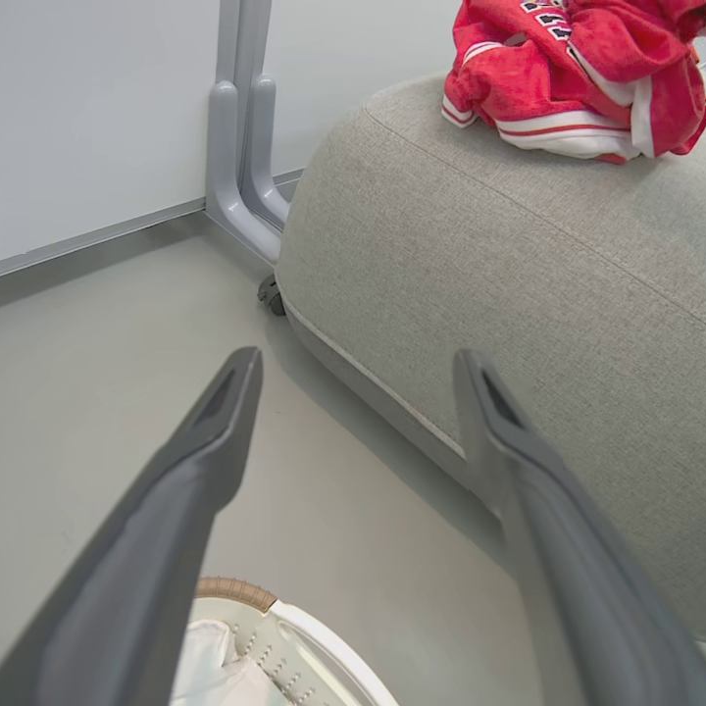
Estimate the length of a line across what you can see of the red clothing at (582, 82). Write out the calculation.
Real size: about 17.7 cm
Endpoints: (445, 82), (703, 82)
Apparent size = 703 - 445 = 258 px
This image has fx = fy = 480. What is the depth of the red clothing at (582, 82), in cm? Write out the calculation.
Depth = focal length * real size / apparent size = 480 * 17.7 / 258 = 32.9 cm
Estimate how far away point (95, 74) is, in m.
0.473
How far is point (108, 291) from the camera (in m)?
0.620
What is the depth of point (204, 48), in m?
0.547
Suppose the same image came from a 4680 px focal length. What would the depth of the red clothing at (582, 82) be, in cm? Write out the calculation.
Depth = focal length * real size / apparent size = 4680 * 17.7 / 258 = 321.1 cm
